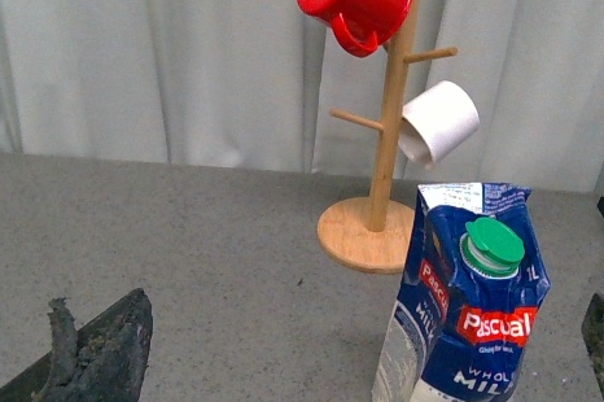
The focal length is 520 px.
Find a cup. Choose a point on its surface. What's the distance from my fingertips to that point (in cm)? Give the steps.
Where the fingertips would meet: pixel (367, 308), depth ≈ 10.2 cm
Cup: pixel (438, 121), depth ≈ 50.7 cm
Ahead = object depth - fingertip depth = 50.7 - 10.2 = 40.5 cm
Right of the fingertips ≈ 11.1 cm
Down from the fingertips ≈ -10.9 cm
Straight-line distance = √(ahead² + right² + down²) = √(40.5² + 11.1² + (-10.9)²) = 43.4 cm
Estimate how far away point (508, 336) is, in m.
0.267
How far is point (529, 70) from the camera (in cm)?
63.0
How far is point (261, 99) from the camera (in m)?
0.655
